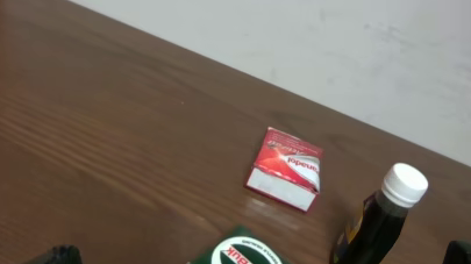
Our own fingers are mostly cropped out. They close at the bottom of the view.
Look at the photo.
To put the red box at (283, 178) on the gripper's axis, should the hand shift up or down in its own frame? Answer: Down.
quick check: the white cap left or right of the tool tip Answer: Right.
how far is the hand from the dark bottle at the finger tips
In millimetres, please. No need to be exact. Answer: 228 millimeters.
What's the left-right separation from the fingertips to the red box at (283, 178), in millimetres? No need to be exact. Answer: Right: 27 millimeters.
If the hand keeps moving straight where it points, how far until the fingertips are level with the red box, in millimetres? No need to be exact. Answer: 237 millimeters.
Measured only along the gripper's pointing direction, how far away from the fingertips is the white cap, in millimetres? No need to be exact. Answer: 162 millimeters.
